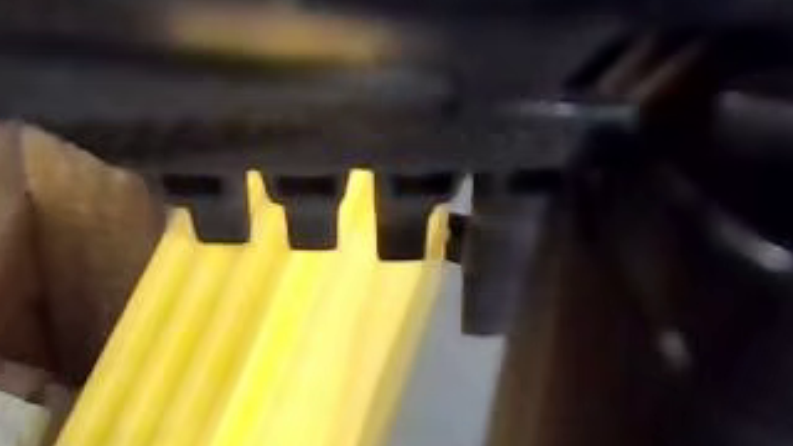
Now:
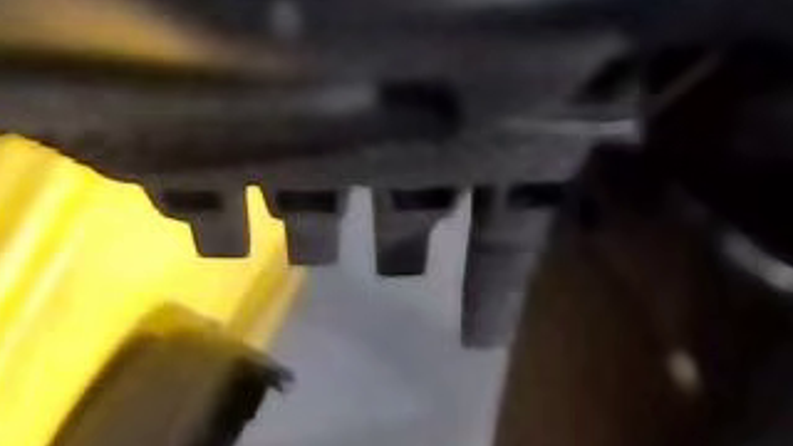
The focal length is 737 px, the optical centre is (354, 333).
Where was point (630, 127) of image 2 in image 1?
on the gripper
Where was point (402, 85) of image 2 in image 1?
on the gripper
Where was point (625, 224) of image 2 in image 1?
on the gripper
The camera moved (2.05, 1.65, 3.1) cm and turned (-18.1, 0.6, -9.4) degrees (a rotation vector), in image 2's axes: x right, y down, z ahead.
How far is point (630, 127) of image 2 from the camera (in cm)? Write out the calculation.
Same point in image 1: it moves with the camera, so can't triangulate
Depth ~ 5.4 cm
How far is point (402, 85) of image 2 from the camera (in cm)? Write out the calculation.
Same point in image 1: it moves with the camera, so can't triangulate
Depth ~ 5.0 cm
